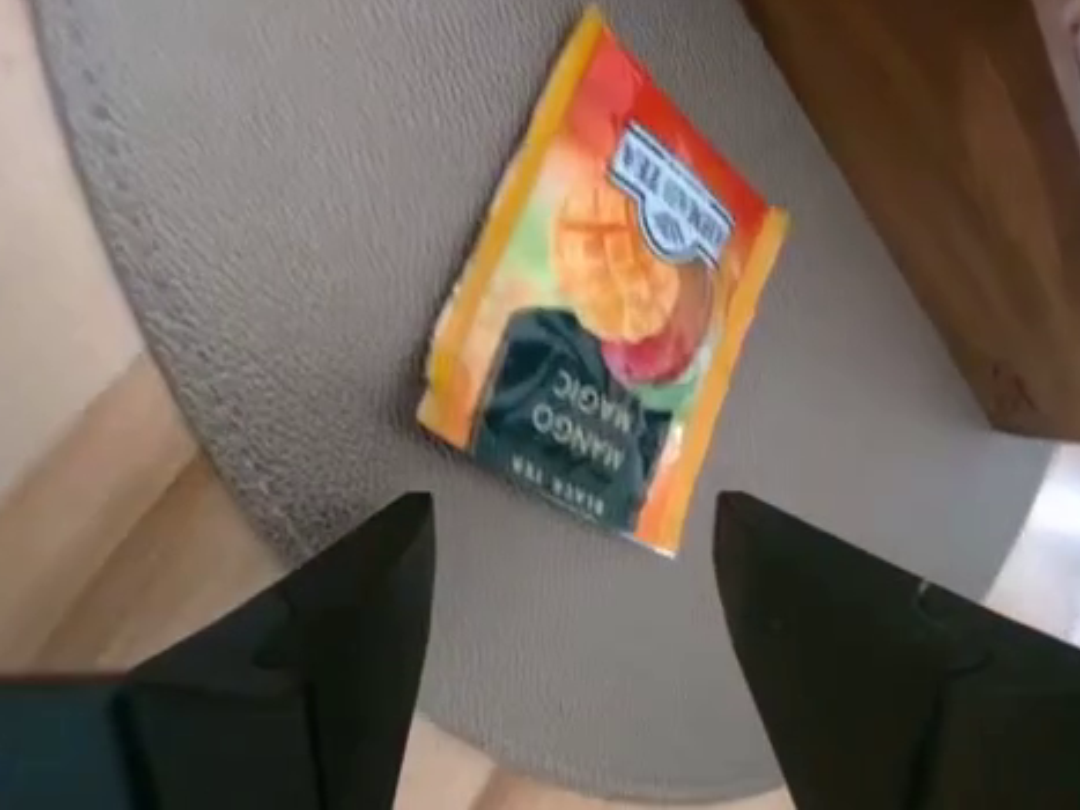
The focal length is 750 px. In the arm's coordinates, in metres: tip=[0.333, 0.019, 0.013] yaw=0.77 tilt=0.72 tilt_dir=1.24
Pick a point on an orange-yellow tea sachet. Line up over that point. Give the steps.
Orange-yellow tea sachet: pixel (593, 322)
Spot straight below the gripper: (487, 507)
Gap right in the image: about 0.019 m
Gap up in the image: about 0.032 m
Image right, in the arm's axes = (cos(yaw), sin(yaw)) = (cos(0.77), sin(0.77)) = (0.718, 0.696)
Image up, in the arm's axes = (-sin(yaw), cos(yaw)) = (-0.696, 0.718)
Move = gap right * image right + gap up * image up = 0.019 * (0.718, 0.696) + 0.032 * (-0.696, 0.718) = (-0.009, 0.036) m
New position = tip + move = (0.333, 0.019) + (-0.009, 0.036) = (0.324, 0.055) m
Length of the move = sqrt((-0.009)^2 + 0.036^2) = 0.037 m
Lined up already (within 0.02 m)? 0.037 >= 0.02, so no
